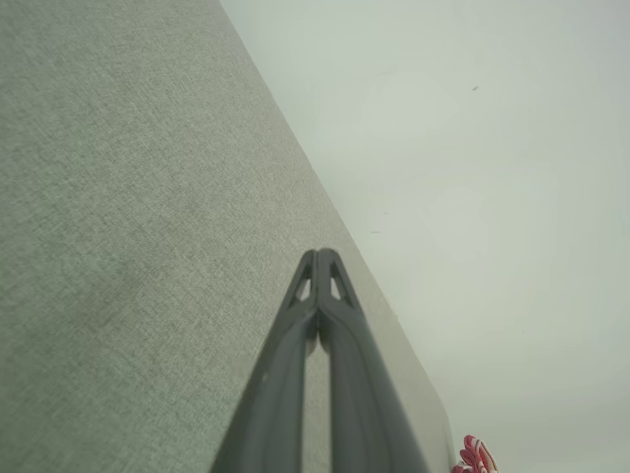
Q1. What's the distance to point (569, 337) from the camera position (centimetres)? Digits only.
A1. 71.9

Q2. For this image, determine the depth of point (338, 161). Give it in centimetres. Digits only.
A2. 58.9

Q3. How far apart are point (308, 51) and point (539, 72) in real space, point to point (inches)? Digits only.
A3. 14.2

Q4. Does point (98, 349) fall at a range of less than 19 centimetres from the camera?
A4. yes

